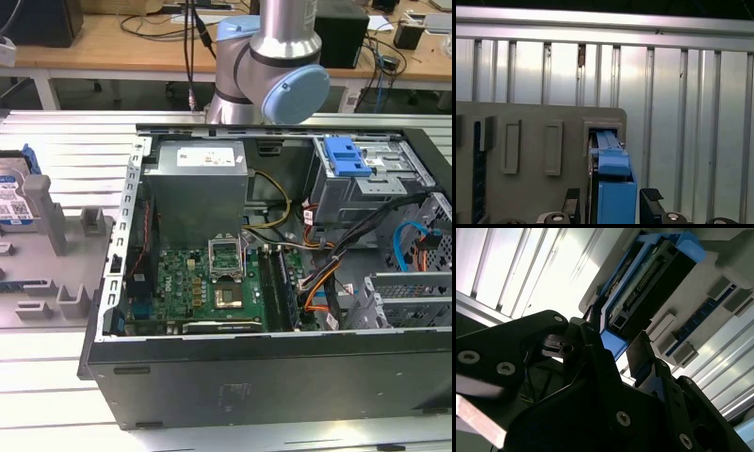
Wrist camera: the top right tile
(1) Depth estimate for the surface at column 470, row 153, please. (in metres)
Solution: roughly 0.280m
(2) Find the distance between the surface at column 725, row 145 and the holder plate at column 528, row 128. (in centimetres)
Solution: roughly 23.1cm
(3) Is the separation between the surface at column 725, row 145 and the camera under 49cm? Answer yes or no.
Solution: yes
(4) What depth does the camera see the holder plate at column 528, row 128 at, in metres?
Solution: roughly 0.281m
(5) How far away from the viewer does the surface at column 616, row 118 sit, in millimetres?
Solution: roughly 289mm
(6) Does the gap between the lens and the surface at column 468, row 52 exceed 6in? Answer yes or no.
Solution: yes
